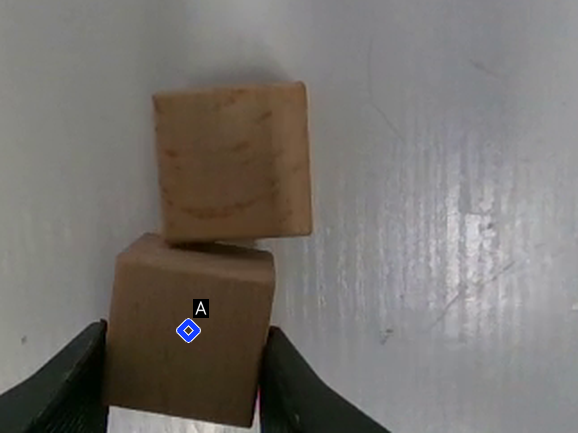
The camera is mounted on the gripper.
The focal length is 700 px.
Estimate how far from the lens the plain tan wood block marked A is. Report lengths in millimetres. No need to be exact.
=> 137
